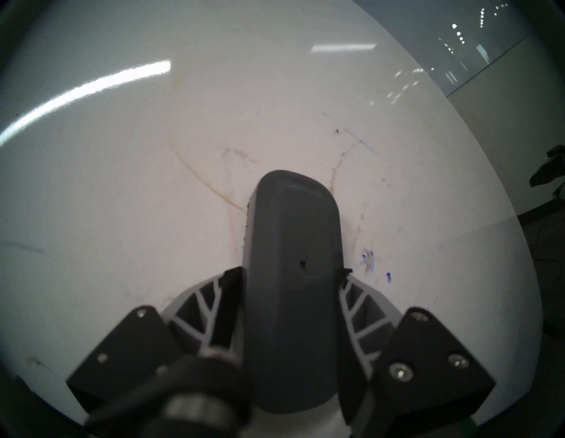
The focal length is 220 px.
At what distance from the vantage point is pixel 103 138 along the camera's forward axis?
11.2 cm

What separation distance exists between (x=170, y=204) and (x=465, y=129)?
731mm

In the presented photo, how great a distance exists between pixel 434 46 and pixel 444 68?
17.9cm

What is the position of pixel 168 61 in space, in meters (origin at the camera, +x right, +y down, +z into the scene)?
(-0.091, -0.127, 0.149)

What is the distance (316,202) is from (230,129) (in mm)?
84

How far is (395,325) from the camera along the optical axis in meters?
0.073

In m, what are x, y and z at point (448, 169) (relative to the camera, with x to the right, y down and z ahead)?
(0.255, -0.076, 0.296)

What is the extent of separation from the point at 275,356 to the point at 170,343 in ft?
0.160

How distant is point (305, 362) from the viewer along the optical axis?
3.73 inches

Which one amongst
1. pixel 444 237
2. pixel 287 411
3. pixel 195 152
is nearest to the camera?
pixel 287 411

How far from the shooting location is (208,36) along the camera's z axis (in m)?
0.177

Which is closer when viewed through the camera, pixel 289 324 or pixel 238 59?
pixel 289 324

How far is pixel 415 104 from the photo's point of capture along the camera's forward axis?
1.094ft

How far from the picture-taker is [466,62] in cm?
115.1

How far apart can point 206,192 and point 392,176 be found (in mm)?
186

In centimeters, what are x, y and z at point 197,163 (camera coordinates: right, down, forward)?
(-5.3, -3.6, 13.3)

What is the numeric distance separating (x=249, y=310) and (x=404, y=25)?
211.5 centimetres

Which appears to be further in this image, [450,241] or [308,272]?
[450,241]

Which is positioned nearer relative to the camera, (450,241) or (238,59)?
(238,59)

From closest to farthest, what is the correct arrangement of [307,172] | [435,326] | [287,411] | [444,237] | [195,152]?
[435,326] → [287,411] → [195,152] → [307,172] → [444,237]

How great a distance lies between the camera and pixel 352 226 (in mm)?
169

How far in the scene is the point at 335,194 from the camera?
172mm

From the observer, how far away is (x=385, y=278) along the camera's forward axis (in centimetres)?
16.6
